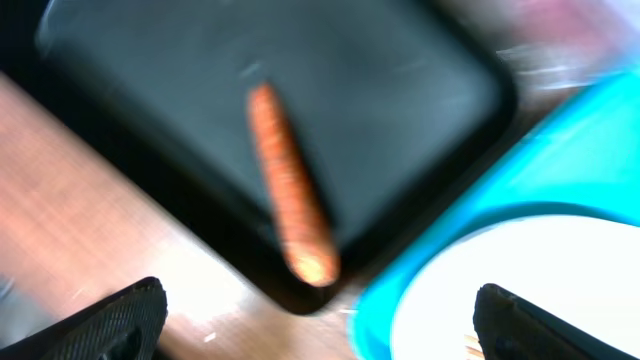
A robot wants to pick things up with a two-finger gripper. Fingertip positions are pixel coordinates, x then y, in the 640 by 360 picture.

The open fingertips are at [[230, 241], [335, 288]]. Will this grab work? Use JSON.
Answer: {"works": false, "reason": "slips"}

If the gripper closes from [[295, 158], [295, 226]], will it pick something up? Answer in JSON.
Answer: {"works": false, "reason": "too_narrow"}

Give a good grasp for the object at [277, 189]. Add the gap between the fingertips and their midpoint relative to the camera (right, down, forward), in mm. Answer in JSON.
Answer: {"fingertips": [[261, 198], [324, 175]], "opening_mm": 46, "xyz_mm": [-19, 4, 210]}

